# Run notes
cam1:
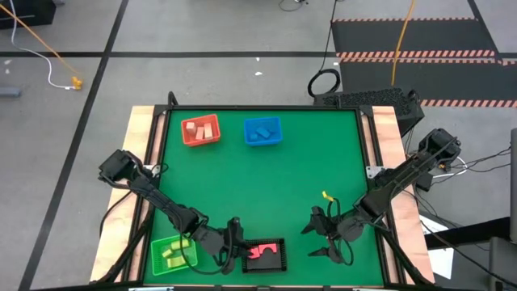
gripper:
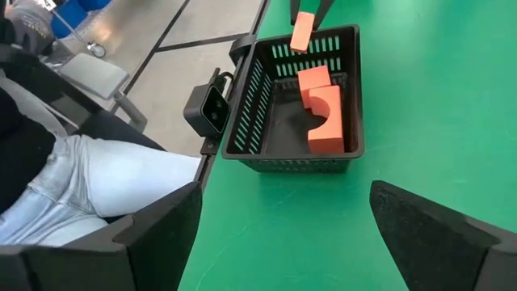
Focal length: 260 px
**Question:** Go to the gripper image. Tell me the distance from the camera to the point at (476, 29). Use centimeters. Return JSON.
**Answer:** {"value_cm": 27.2}

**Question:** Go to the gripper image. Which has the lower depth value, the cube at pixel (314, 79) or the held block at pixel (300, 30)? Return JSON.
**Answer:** {"value": "held block"}

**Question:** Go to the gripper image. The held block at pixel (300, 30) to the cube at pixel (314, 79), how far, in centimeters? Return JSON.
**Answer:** {"value_cm": 5.3}

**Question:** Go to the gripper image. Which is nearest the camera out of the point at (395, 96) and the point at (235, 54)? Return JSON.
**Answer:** {"value": "point at (395, 96)"}

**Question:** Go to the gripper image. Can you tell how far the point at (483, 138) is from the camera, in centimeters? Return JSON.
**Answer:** {"value_cm": 21.1}

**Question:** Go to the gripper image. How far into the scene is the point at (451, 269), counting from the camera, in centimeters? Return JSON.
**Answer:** {"value_cm": 6.6}

